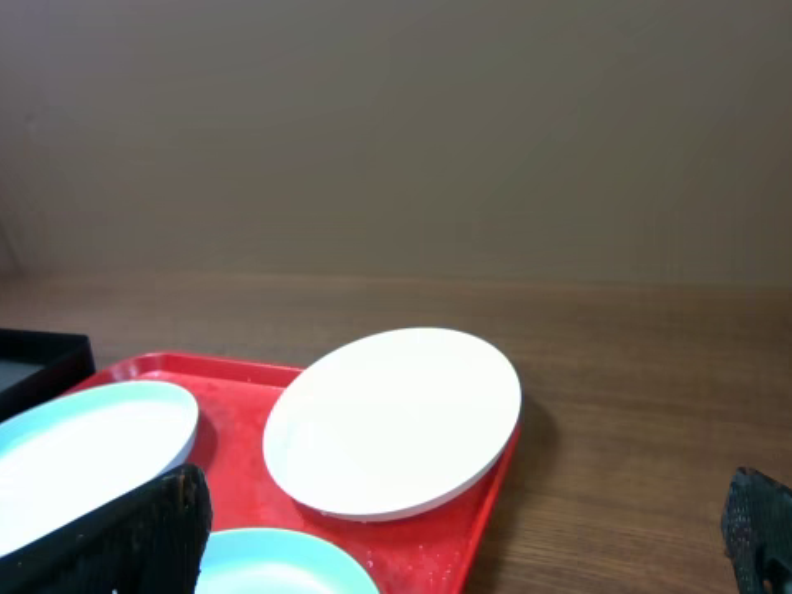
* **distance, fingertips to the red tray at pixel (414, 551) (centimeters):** 23.7
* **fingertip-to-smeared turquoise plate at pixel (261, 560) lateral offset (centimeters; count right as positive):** -11.4
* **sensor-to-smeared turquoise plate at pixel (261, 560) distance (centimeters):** 29.3
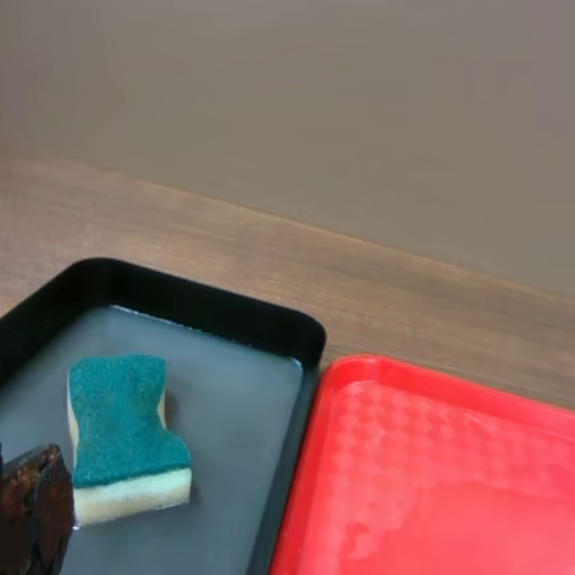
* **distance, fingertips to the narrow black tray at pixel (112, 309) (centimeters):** 33.6
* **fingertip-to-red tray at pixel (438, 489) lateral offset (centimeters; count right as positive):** 6.6
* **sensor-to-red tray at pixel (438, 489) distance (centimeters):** 31.7
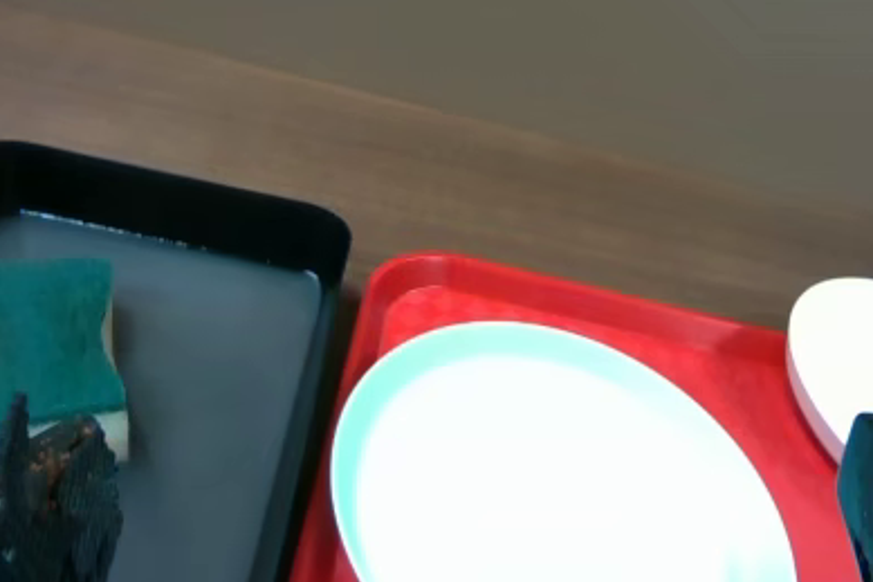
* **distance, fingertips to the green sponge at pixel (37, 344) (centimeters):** 23.1
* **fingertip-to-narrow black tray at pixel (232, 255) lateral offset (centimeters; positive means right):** -12.7
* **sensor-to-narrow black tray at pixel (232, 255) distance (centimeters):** 37.5
